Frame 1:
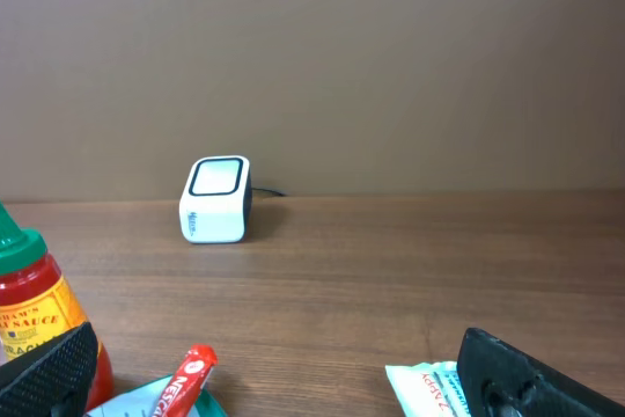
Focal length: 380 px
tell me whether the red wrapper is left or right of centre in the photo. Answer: left
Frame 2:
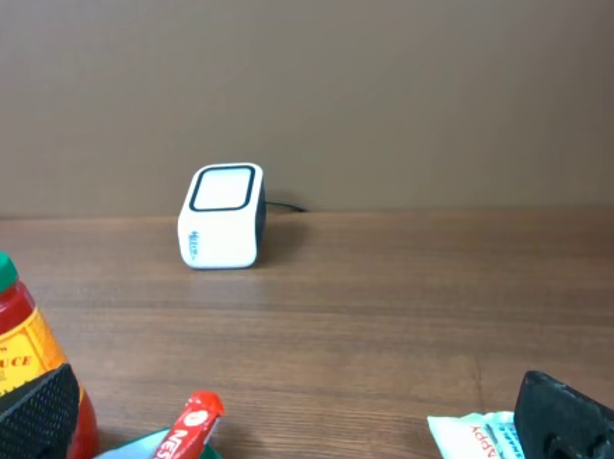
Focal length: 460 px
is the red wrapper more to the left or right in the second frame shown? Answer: left
